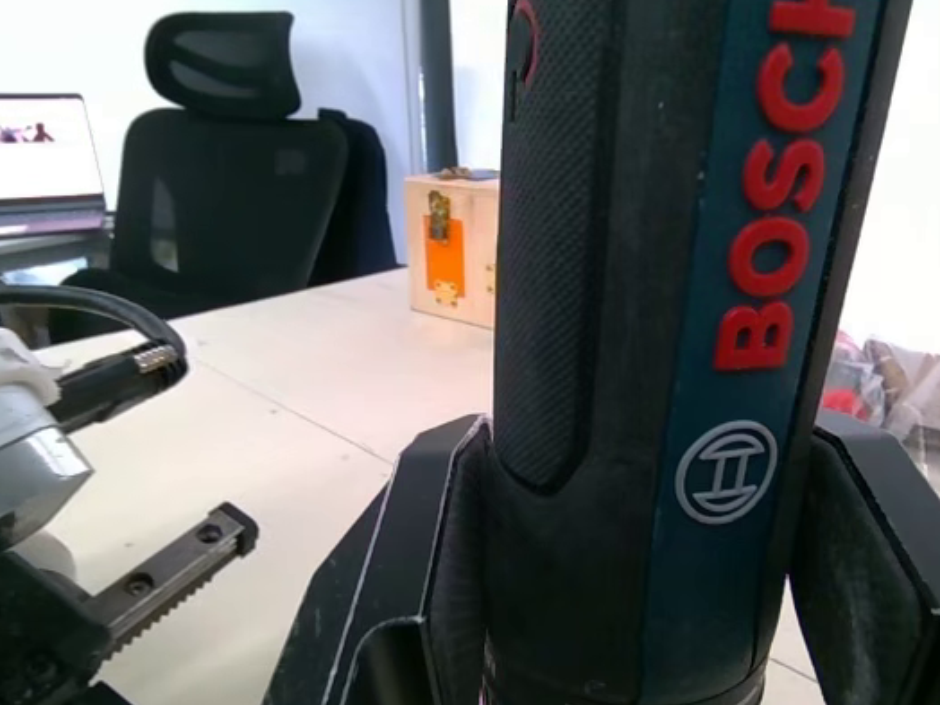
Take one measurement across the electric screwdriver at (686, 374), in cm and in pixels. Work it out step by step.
Physical span ≈ 3.3 cm
Opposite edges: (495, 364), (821, 382)
Apparent span = √((821 − 495)² + (382 − 364)²) = 326 px
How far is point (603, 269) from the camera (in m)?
0.063
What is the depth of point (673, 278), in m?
0.061
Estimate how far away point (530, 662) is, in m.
0.082
